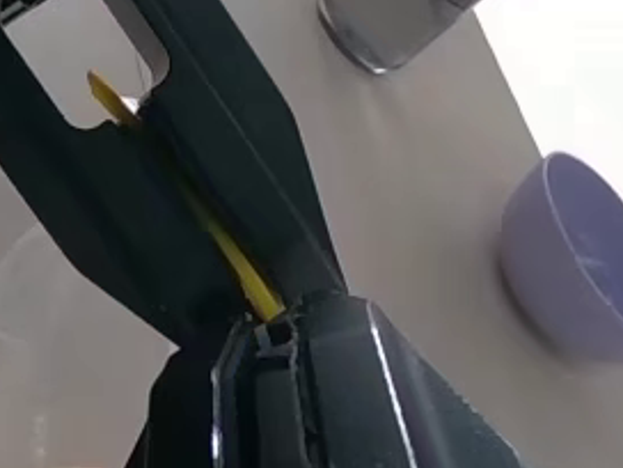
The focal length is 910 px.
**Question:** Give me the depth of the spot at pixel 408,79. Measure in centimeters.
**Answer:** 57.7 centimeters

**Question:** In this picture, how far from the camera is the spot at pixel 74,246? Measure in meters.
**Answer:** 0.109 meters

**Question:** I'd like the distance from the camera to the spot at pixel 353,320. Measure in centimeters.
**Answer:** 7.9 centimeters

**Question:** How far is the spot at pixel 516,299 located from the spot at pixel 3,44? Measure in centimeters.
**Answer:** 42.9 centimeters

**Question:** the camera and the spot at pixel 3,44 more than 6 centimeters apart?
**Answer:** Yes

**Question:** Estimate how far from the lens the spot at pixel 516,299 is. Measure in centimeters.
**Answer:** 50.4 centimeters

